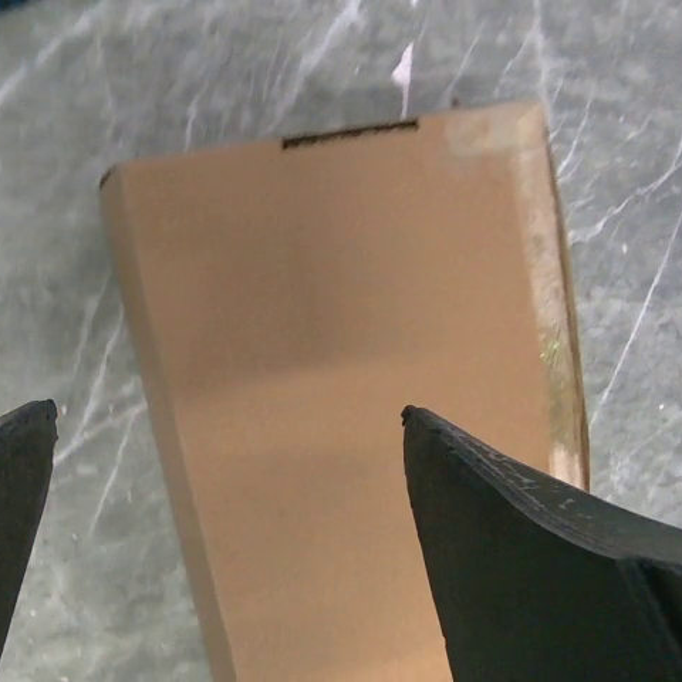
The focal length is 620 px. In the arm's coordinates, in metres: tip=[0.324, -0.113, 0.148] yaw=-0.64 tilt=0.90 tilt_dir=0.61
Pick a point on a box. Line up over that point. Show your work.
Box: pixel (344, 259)
Where the gripper would land: (155, 380)
Offset right in the picture ≈ 0.070 m
Offset up in the picture ≈ 0.046 m
Picture right, in the arm's axes = (cos(yaw), sin(yaw)) = (cos(-0.64), sin(-0.64)) = (0.802, -0.597)
Picture up, in the arm's axes = (-sin(yaw), cos(yaw)) = (0.597, 0.802)
Move = offset right * picture right + offset up * picture up = 0.070 * (0.802, -0.597) + 0.046 * (0.597, 0.802) = (0.084, -0.005) m
Goal = tip + move = (0.324, -0.113) + (0.084, -0.005) = (0.408, -0.118) m
Distance to move = sqrt(0.084^2 + (-0.005)^2) = 0.084 m
Already lined up (within 0.02 m)? 0.084 >= 0.02, so no
